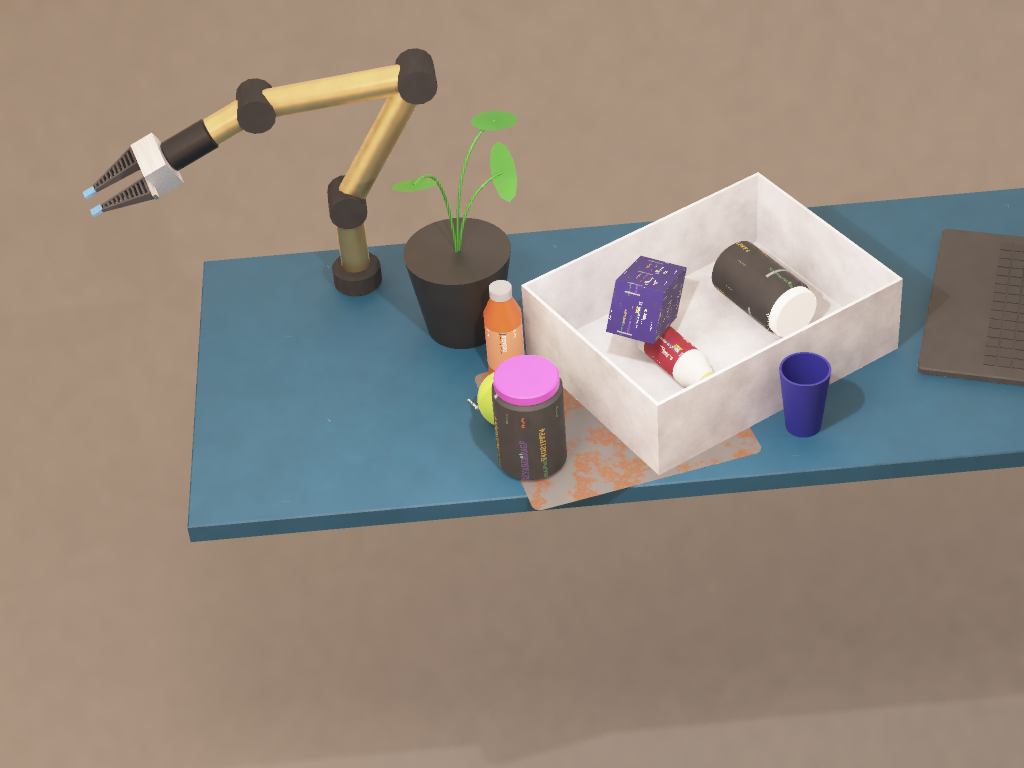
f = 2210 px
How far does the camera sit from the jar located at (763, 288) in m? Return JSON. -> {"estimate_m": 2.96}
What's the camera's distance to pixel (987, 378) in m? Return JSON. -> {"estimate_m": 2.90}
Give me the range from the camera to the bottle located at (502, 325). Report lengths in m. Return JSON. -> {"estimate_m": 2.90}
camera to pixel (605, 311) distance pls
Report lengths in m. Return JSON. -> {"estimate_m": 3.05}
Looking at this photo, what's the depth of pixel (790, 319) in m? Return JSON. -> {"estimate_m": 2.96}
Pixel (330, 139) nearer to the lens than pixel (43, 635)? Return JSON. -> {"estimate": false}
how far away is the jar located at (763, 288) from the bottle located at (502, 325)
Report lengths in m. Return JSON. -> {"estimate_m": 0.36}
From the camera, how far is pixel (658, 167) in m? Return JSON. -> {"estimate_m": 4.48}
